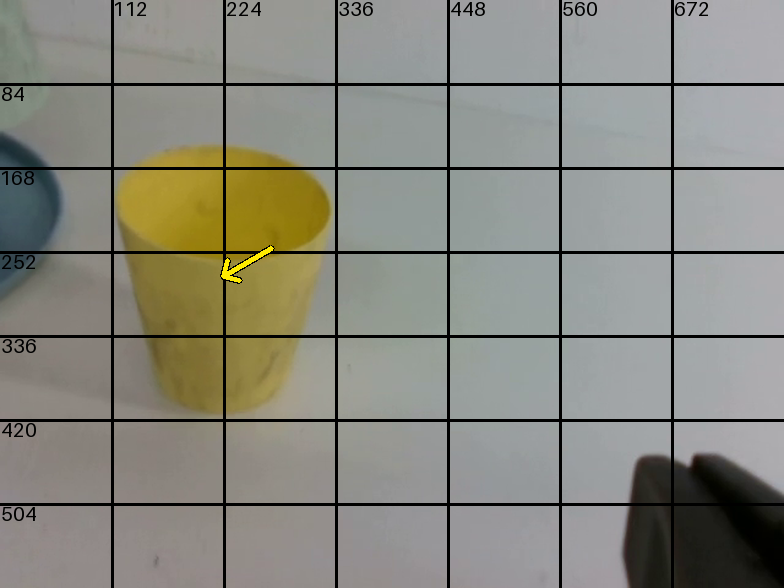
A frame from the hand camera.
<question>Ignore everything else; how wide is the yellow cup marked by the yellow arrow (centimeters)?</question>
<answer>About 7.0cm</answer>
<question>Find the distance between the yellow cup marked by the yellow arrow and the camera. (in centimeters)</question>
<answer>About 24.6cm</answer>
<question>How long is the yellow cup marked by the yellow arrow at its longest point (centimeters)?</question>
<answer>About 10.7cm</answer>
